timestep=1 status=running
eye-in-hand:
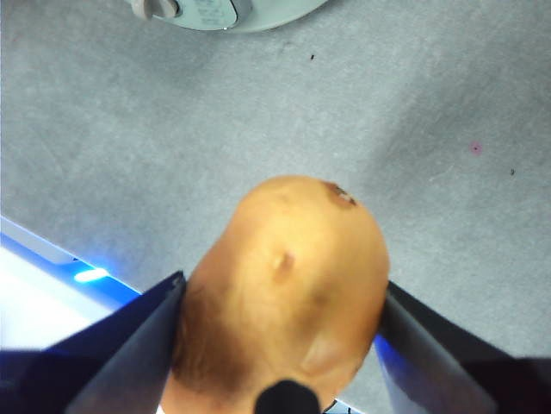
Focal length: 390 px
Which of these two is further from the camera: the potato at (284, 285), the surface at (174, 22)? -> surface at (174, 22)
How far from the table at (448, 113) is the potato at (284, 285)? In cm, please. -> 30.1
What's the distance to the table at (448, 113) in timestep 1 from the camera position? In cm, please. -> 33.6
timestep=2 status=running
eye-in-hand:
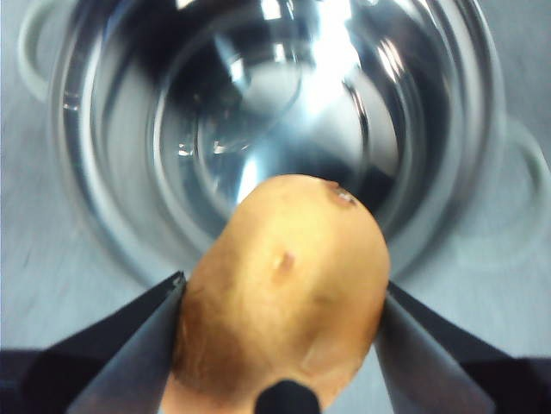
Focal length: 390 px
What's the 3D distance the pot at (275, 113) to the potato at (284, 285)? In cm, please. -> 23.9
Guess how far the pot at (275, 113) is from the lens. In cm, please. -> 30.9
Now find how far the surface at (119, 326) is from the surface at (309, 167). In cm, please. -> 23.2
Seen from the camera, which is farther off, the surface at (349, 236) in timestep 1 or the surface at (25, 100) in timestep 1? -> surface at (25, 100) in timestep 1
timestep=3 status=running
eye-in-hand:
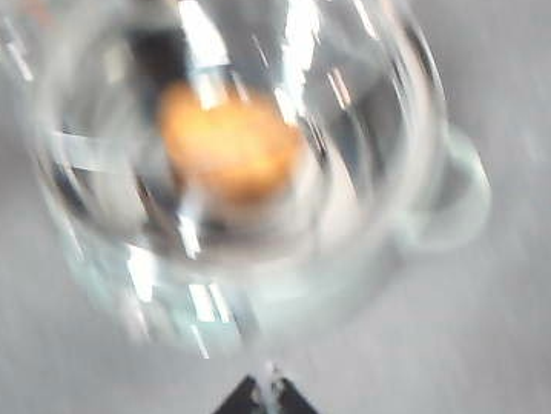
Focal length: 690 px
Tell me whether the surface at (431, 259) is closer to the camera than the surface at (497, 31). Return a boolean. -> true
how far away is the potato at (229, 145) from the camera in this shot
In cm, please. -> 45.5
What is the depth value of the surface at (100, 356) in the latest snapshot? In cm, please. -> 47.0
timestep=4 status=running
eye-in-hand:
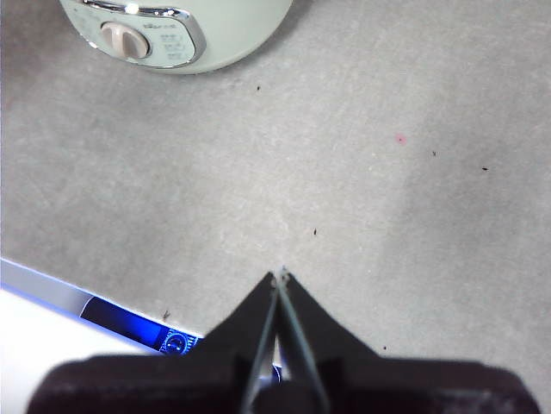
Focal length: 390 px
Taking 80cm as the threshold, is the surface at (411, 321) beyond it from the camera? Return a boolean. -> false
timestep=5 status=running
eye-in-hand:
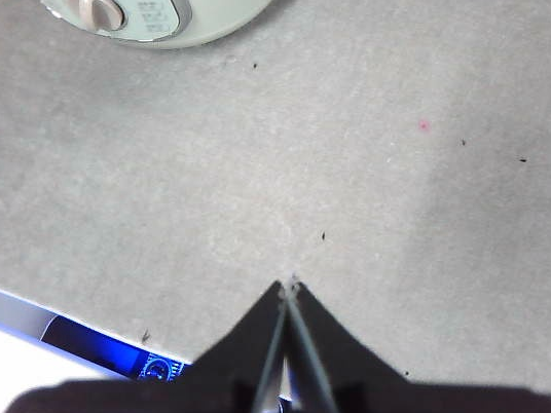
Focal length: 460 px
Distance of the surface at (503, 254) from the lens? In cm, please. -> 38.3
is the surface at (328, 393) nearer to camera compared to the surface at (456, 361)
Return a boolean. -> true
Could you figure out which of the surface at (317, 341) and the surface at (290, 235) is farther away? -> surface at (290, 235)
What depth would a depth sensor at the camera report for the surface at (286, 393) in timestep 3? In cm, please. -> 11.9
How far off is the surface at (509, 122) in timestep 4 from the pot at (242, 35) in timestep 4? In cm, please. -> 29.0
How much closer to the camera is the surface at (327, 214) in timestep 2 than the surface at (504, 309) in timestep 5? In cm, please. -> 27.8
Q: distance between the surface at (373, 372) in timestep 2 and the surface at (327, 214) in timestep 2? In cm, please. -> 27.6
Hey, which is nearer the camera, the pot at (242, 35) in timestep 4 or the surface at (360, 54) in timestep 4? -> pot at (242, 35) in timestep 4
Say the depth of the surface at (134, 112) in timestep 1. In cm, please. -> 34.9
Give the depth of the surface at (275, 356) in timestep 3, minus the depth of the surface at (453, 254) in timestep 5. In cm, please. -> 9.5
